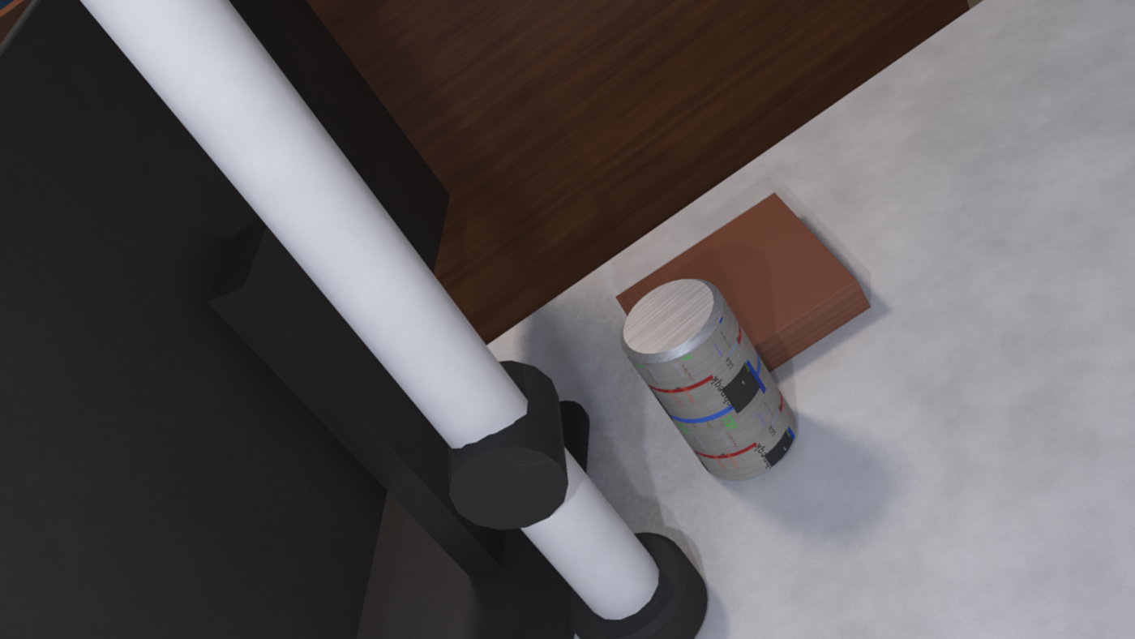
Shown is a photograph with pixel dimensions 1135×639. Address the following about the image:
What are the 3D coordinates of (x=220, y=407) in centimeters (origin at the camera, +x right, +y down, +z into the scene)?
(-18.2, 4.6, 67.7)

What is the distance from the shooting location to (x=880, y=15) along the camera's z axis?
1236mm

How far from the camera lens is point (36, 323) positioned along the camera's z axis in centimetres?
58.0

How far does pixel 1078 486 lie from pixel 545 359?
0.42 m

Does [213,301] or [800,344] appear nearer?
[213,301]

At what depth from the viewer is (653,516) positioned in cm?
81.9

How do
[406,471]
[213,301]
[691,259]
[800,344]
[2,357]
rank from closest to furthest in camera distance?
1. [2,357]
2. [213,301]
3. [406,471]
4. [800,344]
5. [691,259]

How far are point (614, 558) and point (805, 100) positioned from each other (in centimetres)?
68.5

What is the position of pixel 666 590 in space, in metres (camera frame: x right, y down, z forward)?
(0.056, 0.153, 0.726)

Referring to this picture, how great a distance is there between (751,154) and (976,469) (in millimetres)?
601

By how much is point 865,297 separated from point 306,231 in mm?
427

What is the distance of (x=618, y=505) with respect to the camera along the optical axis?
0.84 metres

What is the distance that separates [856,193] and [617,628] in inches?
15.20

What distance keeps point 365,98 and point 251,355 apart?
285mm

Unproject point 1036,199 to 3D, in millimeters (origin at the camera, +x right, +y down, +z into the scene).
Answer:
(307, -79, 844)

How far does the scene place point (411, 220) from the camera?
3.083 ft

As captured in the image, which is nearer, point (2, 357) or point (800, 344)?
point (2, 357)

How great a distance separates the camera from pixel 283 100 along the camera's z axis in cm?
52.2

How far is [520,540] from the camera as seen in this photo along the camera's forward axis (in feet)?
2.78

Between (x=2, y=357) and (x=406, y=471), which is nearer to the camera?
(x=2, y=357)

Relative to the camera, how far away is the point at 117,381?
0.61 m

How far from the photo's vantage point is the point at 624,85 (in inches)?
46.71

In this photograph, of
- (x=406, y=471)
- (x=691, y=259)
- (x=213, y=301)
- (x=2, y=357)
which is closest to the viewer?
(x=2, y=357)
